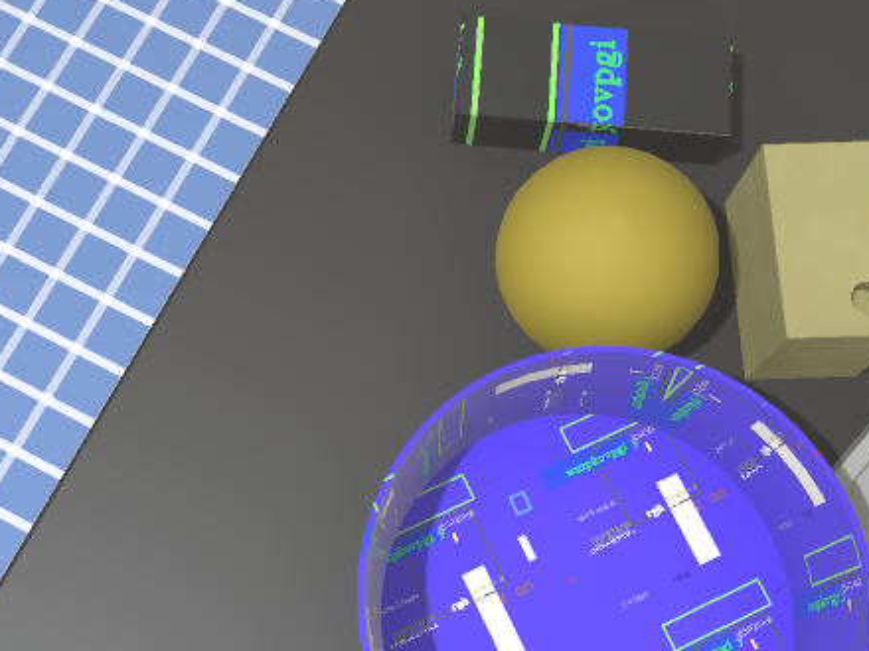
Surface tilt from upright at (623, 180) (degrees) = 69
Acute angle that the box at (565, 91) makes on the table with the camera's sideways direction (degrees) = 4
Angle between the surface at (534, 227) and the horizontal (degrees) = 48
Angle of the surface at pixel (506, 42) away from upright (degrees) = 90
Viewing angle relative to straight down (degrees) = 18
